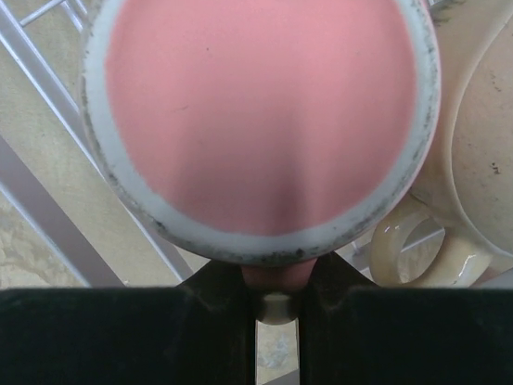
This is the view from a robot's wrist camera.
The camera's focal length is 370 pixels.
The lateral move that lines the hand up with the dish rack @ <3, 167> is 16.1 cm to the left.
The beige mug @ <493, 181> is located 8.5 cm from the end effector's fingertips.
